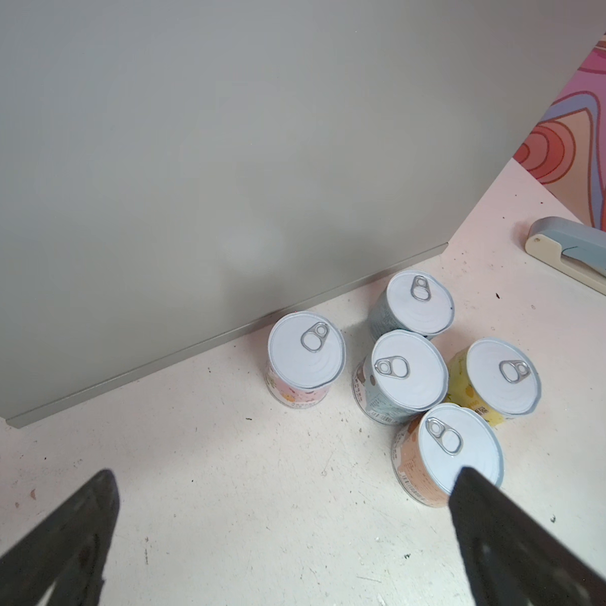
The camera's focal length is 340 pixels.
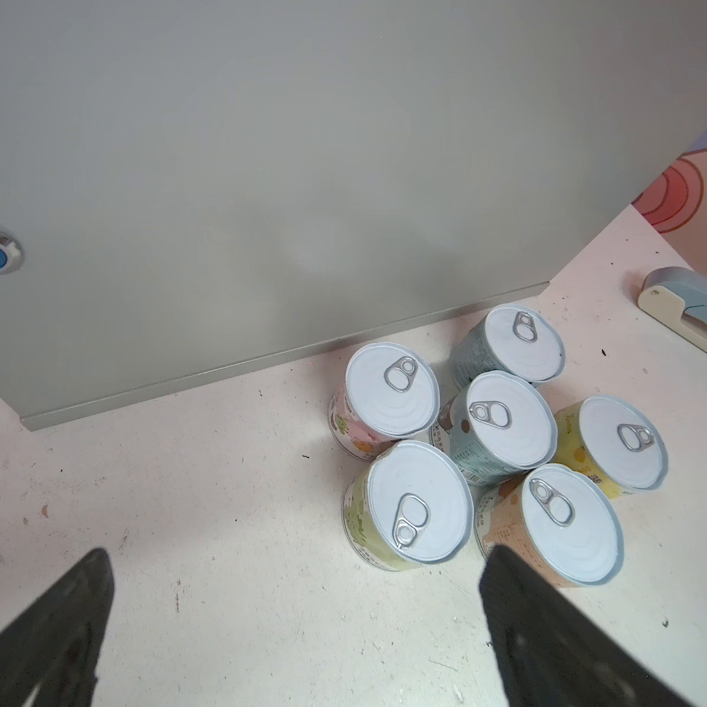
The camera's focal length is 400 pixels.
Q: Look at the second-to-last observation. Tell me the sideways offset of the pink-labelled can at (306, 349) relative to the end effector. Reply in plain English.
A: Probably 25 mm to the right.
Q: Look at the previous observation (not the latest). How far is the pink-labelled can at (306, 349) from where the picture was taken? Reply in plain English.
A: Its depth is about 320 mm.
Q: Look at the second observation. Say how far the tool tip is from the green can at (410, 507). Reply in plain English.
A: I estimate 190 mm.
